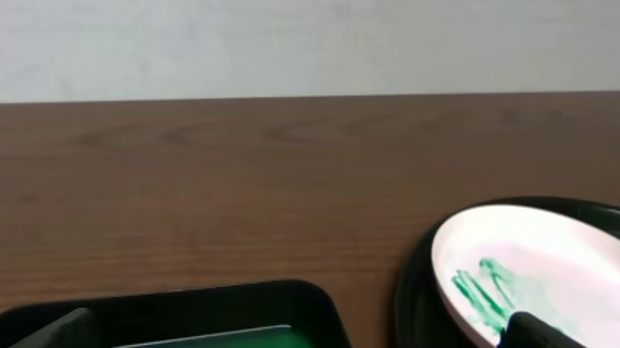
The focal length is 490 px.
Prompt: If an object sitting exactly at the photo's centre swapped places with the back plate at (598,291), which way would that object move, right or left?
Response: right

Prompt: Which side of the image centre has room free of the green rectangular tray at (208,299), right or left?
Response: right

